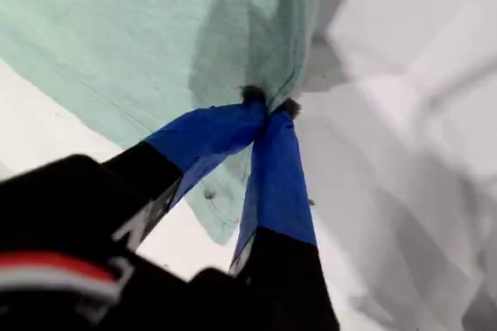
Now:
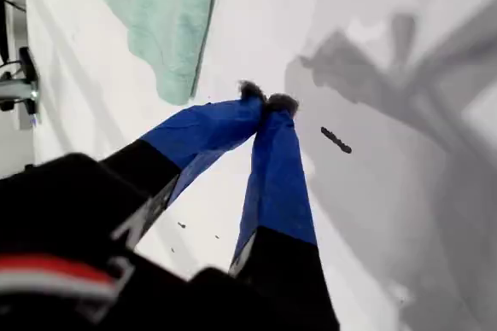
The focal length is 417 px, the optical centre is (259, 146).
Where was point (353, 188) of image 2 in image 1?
[334, 214]
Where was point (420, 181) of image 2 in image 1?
[392, 209]
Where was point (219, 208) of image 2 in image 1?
[192, 233]
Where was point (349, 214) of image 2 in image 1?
[331, 233]
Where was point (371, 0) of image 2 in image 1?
[346, 76]
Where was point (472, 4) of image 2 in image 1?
[432, 90]
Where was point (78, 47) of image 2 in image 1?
out of view
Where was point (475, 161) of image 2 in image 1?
[435, 196]
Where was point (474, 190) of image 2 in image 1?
[434, 215]
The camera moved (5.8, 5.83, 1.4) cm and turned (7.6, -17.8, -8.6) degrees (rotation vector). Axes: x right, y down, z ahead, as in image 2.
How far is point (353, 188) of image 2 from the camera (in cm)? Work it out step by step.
In image 1: (334, 214)
Lens distortion: small
Without the rotation = (334, 214) rotated by (-7.6, 17.8, 8.6) degrees = (468, 307)
Disparity in y = 307 − 188 = 119 px
Pixels from centre = 307 − 146 = 161 px
Depth = (focal length × move down − pixels from centre × move ahead) ÷ disparity = (417 × 5.83 − 161 × 1.4) ÷ 119 = (2431.11 − 225.4) ÷ 119 = 2205.71 ÷ 119 = 18.5 cm
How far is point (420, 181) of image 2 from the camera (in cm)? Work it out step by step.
In image 1: (392, 209)
Lens distortion: small
Without the rotation = (392, 209) rotated by (-7.6, 17.8, 8.6) degrees = (546, 318)
Disparity in y = 318 − 181 = 137 px
Pixels from centre = 318 − 146 = 172 px
Depth = (focal length × move down − pixels from centre × move ahead) ÷ disparity = (417 × 5.83 − 172 × 1.4) ÷ 137 = (2431.11 − 240.8) ÷ 137 = 2190.31 ÷ 137 = 16.0 cm
